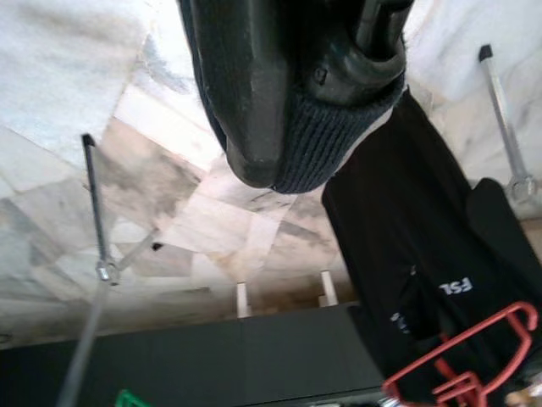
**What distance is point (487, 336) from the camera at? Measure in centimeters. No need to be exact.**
51 cm

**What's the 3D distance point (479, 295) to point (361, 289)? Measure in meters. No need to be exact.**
0.29 m

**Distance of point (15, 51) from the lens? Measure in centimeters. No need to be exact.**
74 cm

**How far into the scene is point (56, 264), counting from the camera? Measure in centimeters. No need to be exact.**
130 cm

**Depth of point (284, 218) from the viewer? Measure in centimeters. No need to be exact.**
126 cm

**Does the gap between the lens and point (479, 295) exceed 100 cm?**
no

